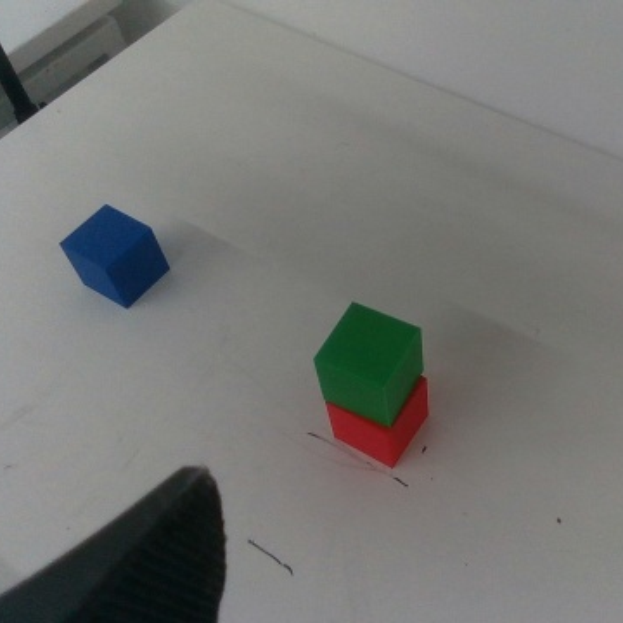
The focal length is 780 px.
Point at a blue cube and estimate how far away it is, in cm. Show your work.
Pixel: (113, 255)
Edge pixels: (86, 219), (146, 289)
Size in the image = √((146 - 86)² + (289 - 219)²) = 92 px
Real size ≈ 7.0 cm
Distance = focal length · real size / size in the image = 780 · 7.0 / 92 = 59.3 cm
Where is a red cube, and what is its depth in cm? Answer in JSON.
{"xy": [386, 442], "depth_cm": 51.3}
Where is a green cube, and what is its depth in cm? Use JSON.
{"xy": [369, 360], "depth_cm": 47.0}
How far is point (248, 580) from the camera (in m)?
0.496
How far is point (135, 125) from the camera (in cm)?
77.5
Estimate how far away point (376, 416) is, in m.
0.496
